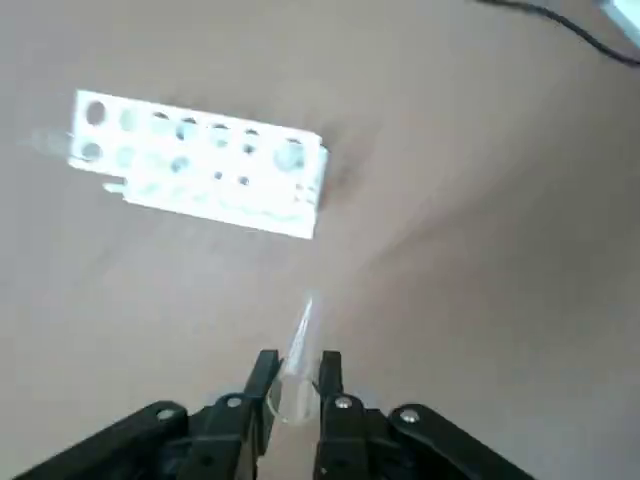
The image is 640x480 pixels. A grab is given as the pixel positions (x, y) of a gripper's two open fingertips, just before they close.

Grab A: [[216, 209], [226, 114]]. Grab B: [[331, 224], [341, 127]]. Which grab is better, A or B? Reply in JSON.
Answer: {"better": "A", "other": "slips"}

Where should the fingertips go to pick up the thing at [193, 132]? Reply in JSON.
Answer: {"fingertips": [[185, 201], [196, 109]]}

